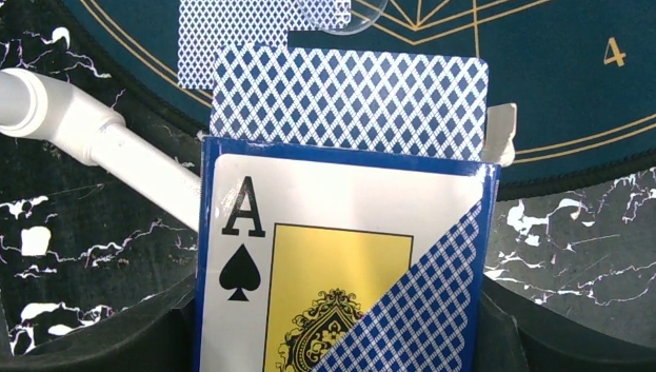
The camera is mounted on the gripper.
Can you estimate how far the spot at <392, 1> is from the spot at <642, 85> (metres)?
0.139 metres.
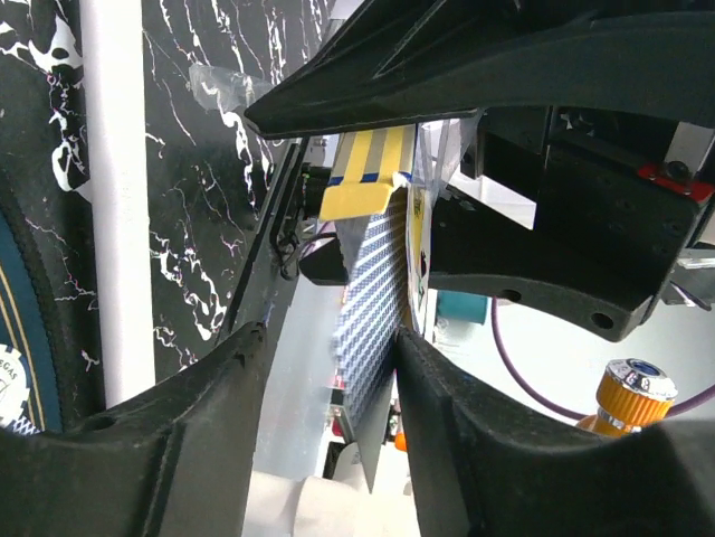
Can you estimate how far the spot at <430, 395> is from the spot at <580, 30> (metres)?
0.089 metres.
